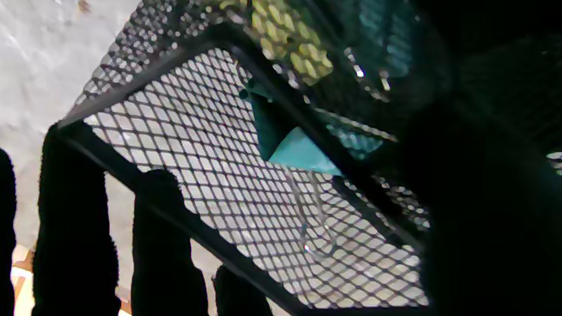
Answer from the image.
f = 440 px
- depth reading for the point at (10, 144): 275 mm.
- real distance the point at (27, 49) to the point at (551, 243): 222 mm.
- camera depth of the point at (23, 231): 387 mm.
- the point at (443, 254) distance from lens: 71 mm.
- camera depth of the point at (81, 35): 191 mm.
- the point at (551, 243) camera range: 66 mm.
